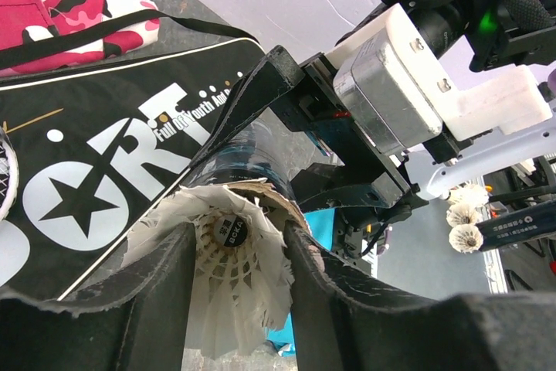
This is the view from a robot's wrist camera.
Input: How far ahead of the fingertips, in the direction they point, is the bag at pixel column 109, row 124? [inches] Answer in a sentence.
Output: Projected onto the approach axis, the distance from the fingertips to the bag at pixel column 109, row 124 comes to 9.5 inches.
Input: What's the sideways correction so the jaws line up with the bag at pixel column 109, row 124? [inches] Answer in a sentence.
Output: The horizontal offset in the image from the tool tip to the bag at pixel column 109, row 124 is 6.4 inches left.
